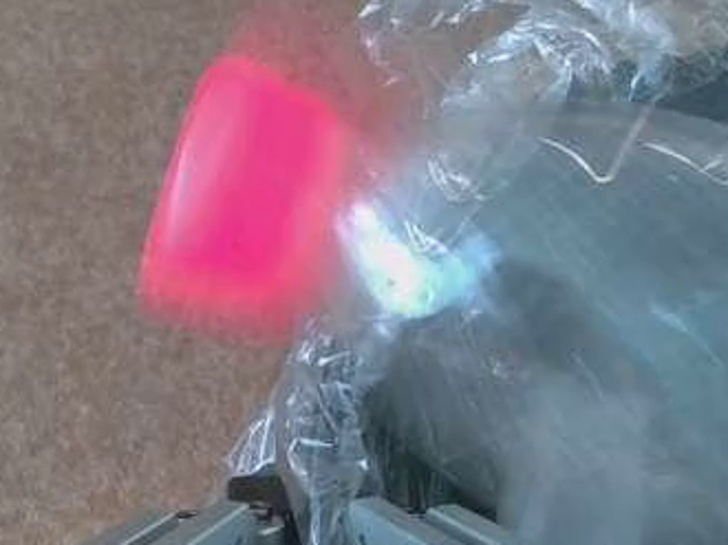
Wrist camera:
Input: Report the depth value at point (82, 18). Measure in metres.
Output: 0.597 m.
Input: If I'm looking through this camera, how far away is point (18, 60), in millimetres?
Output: 561 mm.
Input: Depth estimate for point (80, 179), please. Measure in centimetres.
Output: 53.5 cm.
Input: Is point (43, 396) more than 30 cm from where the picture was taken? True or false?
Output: True.
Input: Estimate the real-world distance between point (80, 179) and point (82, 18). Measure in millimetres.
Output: 138 mm.
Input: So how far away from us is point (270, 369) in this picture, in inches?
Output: 20.5 in.
